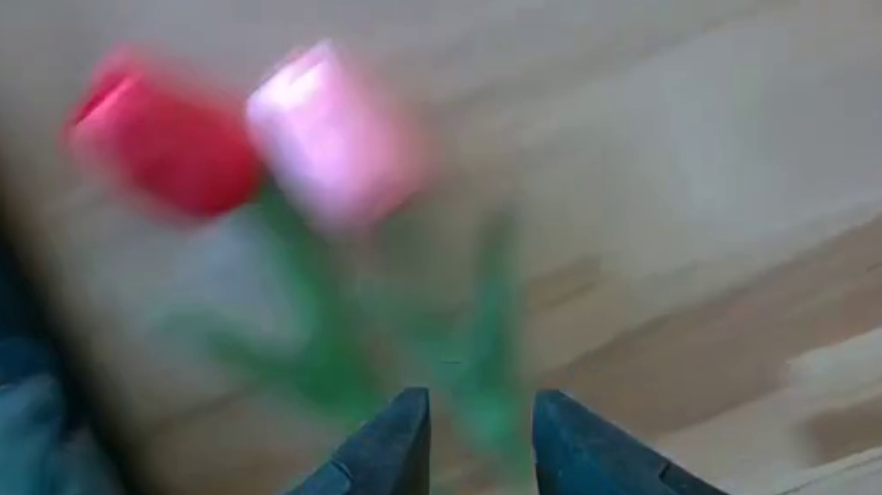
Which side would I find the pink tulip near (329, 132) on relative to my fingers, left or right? Left
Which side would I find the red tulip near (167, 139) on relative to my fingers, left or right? Left
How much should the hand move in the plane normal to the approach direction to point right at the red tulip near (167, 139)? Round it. Left by 0.08 m; up by 0.05 m
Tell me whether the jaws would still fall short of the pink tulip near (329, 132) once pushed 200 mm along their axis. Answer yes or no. No
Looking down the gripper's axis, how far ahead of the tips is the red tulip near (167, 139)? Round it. About 0.06 m
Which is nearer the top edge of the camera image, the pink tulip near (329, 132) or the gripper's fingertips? The pink tulip near (329, 132)
